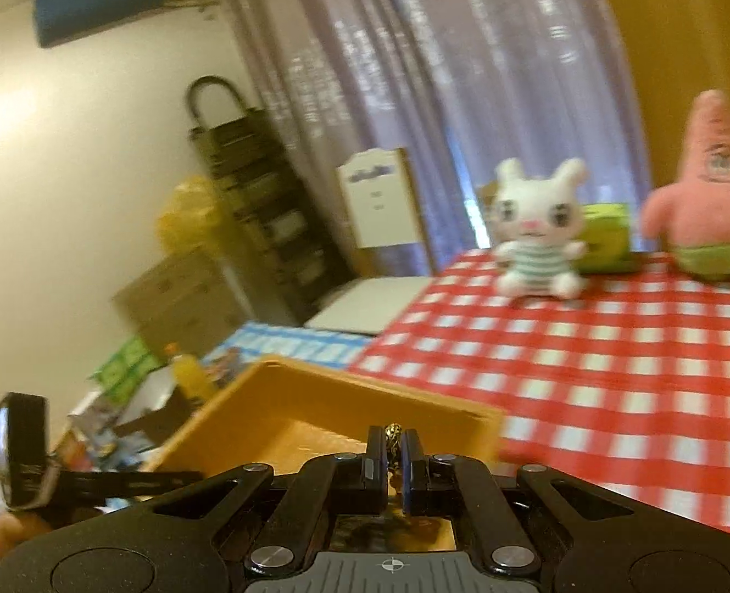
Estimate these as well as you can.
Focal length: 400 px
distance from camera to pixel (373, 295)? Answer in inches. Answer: About 64.2 inches from the camera.
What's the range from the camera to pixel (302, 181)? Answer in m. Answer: About 2.297 metres from the camera.
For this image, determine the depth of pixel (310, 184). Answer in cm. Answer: Roughly 227.2 centimetres.
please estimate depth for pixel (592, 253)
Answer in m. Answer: I'd say 0.510 metres.
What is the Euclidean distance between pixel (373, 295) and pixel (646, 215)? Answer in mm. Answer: Roughly 1245 millimetres.
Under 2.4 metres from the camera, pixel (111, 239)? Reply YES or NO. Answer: YES
